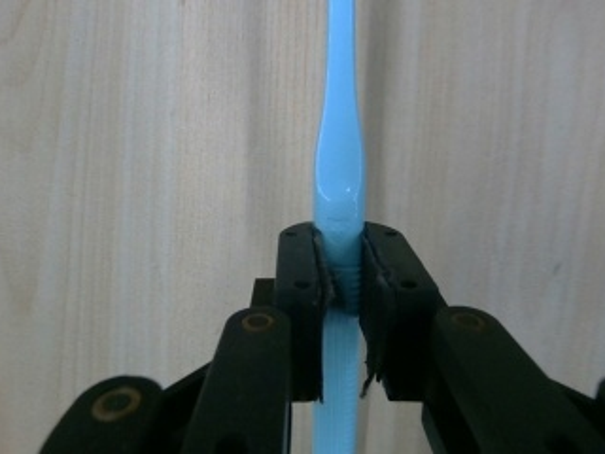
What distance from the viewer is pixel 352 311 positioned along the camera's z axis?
0.094 meters

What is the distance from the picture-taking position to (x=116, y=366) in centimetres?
14.6

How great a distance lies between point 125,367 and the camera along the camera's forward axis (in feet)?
0.479

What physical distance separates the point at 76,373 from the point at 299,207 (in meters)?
0.100

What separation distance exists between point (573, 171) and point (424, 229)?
53 mm

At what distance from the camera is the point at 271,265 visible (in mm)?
141

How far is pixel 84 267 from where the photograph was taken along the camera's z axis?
0.144 metres

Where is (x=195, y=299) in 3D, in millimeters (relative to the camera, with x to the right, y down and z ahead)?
(-37, 25, 143)

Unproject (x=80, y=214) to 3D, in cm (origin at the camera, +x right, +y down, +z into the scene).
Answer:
(-7.7, -0.4, 14.2)

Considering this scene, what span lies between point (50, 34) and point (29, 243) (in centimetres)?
7.1

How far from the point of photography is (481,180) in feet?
0.446

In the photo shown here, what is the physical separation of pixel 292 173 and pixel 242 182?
0.017 metres

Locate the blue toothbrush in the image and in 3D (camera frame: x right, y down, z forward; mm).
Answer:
(339, 178), at (8, -10, 86)

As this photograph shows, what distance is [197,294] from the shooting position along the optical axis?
14.3 centimetres

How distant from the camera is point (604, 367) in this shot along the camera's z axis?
0.457ft
